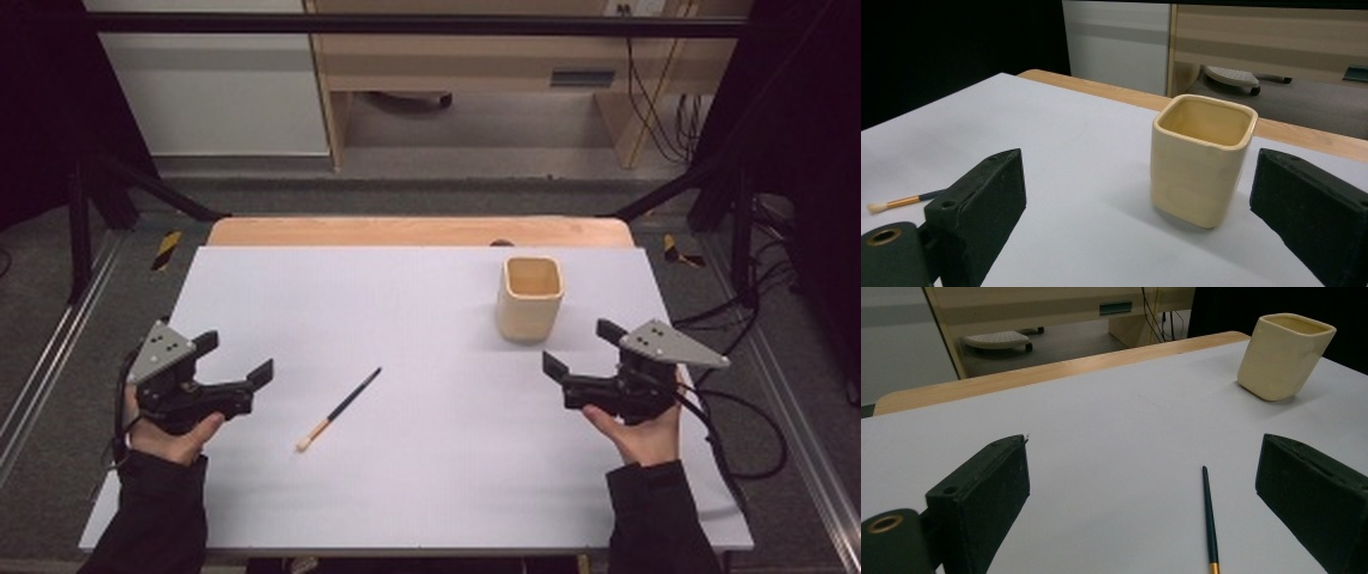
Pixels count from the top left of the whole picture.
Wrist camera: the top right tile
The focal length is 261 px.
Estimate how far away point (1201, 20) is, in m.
1.319
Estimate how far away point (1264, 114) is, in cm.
158.7
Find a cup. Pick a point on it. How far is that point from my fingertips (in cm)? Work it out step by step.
Where the fingertips would meet: at (1134, 158), depth ≈ 11.2 cm
Cup: at (1201, 158), depth ≈ 21.2 cm
Ahead = object depth − fingertip depth = 21.2 − 11.2 = 10.0 cm
Right of the fingertips ≈ 6.3 cm
Down from the fingertips ≈ 0.6 cm
Straight-line distance = √(ahead² + right² + down²) = √(10.0² + 6.3² + 0.6²) = 11.8 cm
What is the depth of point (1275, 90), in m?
1.818
